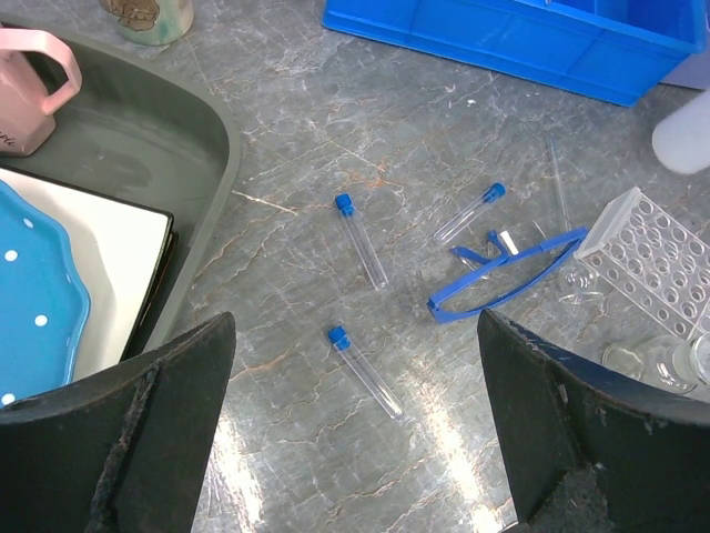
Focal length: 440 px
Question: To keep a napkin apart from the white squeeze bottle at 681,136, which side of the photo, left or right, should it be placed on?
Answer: Left.

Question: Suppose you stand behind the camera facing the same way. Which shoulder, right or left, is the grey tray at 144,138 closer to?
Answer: Left.

